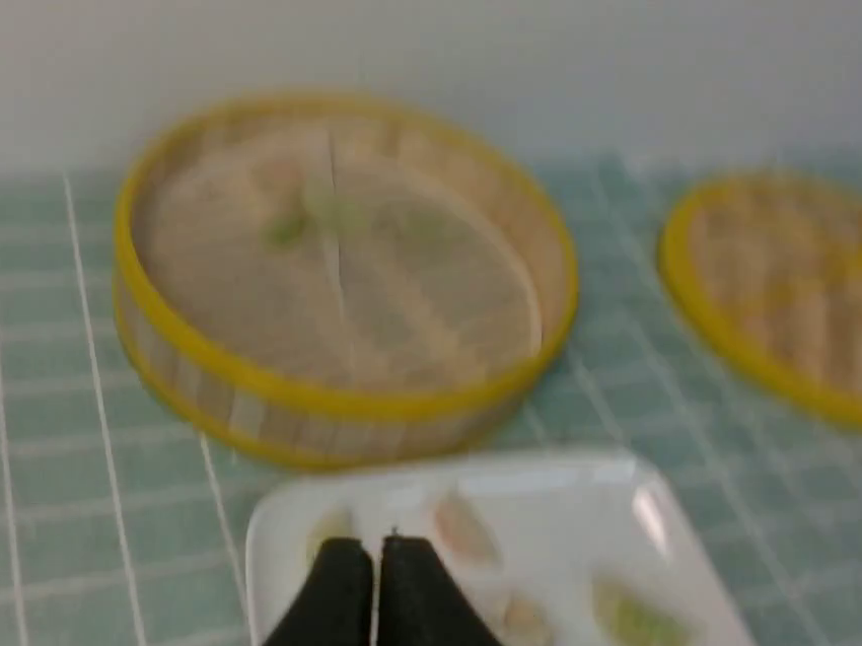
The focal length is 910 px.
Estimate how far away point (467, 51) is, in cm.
59.0
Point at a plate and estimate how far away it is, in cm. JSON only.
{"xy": [578, 515], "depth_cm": 48.3}
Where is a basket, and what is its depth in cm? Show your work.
Position in the image: (343, 285)
Edges: (115, 275), (576, 288)
Apparent span = √((576 - 115)² + (288 - 275)²) = 461 px
True span ≈ 25.4 cm
Depth = focal length · true span / apparent span = 910 · 25.4 / 461 = 50.1 cm
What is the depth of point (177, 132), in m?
0.53
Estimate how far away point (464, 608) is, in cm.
9.4
